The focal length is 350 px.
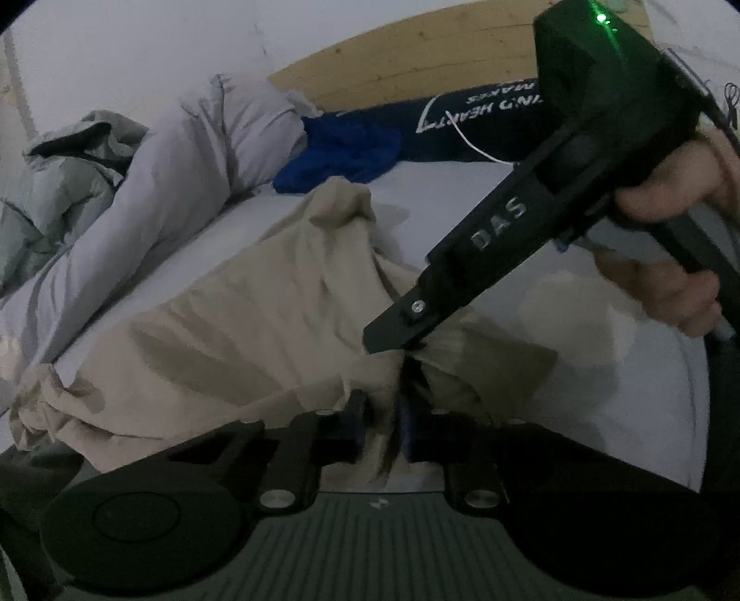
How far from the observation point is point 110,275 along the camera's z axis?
0.489 meters

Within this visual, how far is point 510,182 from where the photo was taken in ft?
0.318

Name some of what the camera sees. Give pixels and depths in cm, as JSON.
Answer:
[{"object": "bright blue garment", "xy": [342, 153], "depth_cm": 75.5}, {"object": "wooden headboard", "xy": [416, 56], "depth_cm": 82.0}, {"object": "white bed sheet", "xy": [625, 333], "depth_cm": 19.8}, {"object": "dark navy printed pillow", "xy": [472, 125], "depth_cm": 59.2}, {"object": "rolled pale grey duvet", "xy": [185, 162], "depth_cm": 62.1}, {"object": "beige garment", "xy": [259, 315], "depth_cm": 29.0}]

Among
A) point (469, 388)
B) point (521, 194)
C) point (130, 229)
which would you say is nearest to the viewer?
point (521, 194)

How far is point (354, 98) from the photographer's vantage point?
103.9cm

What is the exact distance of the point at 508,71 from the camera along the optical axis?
0.703 metres

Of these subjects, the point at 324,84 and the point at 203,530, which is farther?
the point at 324,84

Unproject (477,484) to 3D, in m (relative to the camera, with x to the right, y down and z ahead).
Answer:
(0.019, 0.035, 0.062)

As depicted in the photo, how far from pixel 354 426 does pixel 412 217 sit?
385 millimetres

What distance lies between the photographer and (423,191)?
525 mm

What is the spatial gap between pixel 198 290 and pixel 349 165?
509 mm

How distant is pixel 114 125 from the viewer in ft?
1.753

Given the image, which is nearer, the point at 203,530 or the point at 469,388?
the point at 203,530

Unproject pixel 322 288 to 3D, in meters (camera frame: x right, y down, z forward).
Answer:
(-0.051, -0.022, 0.289)

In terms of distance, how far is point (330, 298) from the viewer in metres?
0.277

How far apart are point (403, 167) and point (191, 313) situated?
56.3 cm

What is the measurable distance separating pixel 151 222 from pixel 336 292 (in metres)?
0.529

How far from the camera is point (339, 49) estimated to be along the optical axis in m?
0.933
